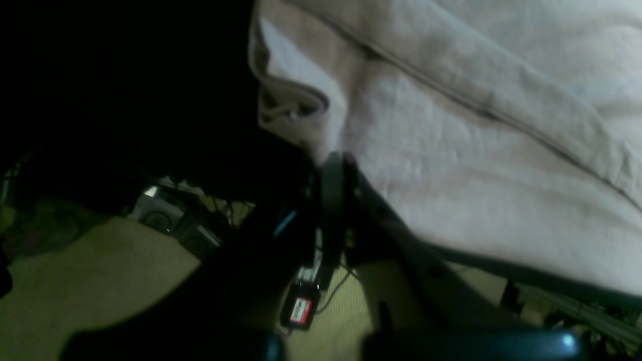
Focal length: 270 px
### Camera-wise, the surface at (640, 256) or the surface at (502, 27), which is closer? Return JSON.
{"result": "surface at (502, 27)"}

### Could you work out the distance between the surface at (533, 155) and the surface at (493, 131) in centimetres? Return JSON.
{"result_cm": 3.2}

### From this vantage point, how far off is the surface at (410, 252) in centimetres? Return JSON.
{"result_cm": 6.8}

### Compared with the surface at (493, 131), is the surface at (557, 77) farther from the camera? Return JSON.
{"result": true}

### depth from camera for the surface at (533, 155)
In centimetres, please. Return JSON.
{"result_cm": 15.6}

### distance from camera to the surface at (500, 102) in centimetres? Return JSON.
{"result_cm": 14.3}

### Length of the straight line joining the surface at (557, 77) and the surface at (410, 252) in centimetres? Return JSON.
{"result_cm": 18.3}

